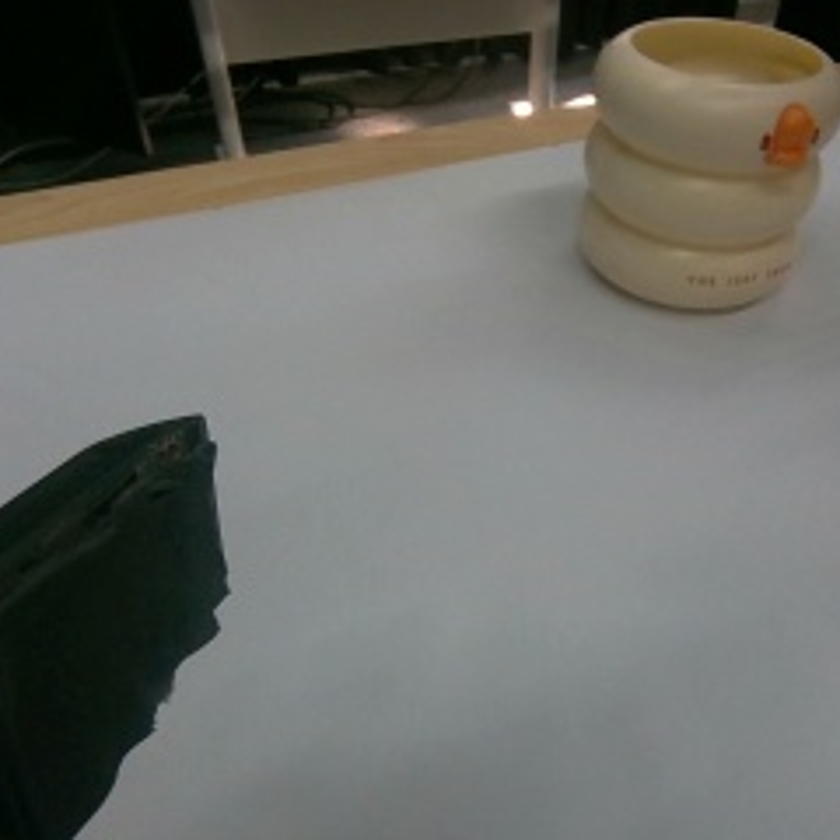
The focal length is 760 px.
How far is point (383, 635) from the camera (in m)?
0.219
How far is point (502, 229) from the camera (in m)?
0.389
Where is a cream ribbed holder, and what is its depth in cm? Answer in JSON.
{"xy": [719, 92], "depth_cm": 27.8}
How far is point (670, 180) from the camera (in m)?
0.302
